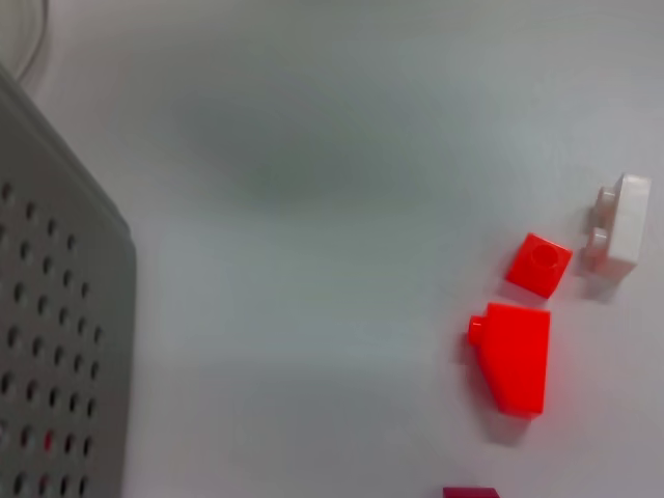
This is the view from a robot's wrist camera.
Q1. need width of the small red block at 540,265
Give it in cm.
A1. 1.6

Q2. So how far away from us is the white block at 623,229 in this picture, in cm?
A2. 20.2

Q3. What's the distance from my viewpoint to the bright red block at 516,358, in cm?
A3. 19.3

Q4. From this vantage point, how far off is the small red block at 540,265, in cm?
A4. 20.6

